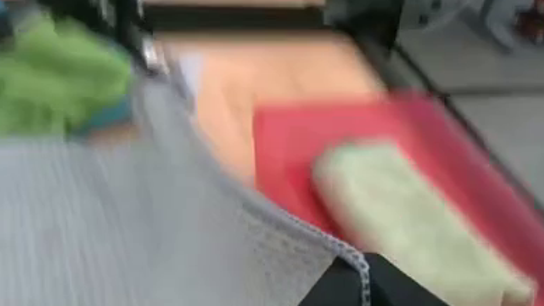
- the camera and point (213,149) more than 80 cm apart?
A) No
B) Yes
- A
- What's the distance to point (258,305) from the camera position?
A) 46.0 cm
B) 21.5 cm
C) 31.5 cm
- C
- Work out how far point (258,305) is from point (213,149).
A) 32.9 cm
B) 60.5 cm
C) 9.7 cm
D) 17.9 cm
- D
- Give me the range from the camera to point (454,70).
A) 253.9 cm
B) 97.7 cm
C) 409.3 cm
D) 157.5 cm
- A
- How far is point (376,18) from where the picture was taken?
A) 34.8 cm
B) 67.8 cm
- B
